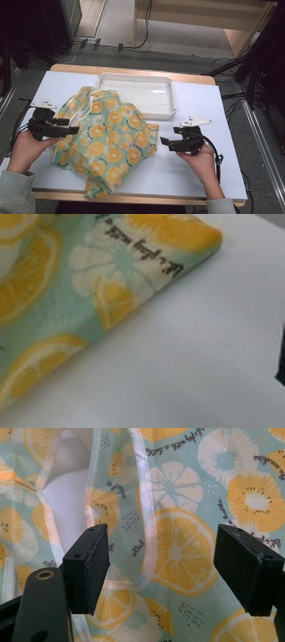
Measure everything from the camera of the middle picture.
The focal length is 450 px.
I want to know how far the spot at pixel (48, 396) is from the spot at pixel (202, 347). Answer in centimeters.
5.8 cm.

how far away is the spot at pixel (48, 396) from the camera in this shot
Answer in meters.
0.161 m.

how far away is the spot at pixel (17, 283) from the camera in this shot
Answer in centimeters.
16.6 cm.

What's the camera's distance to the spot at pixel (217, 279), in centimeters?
17.9 cm.

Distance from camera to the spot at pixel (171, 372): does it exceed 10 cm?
Yes.

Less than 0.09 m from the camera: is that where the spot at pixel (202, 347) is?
No.

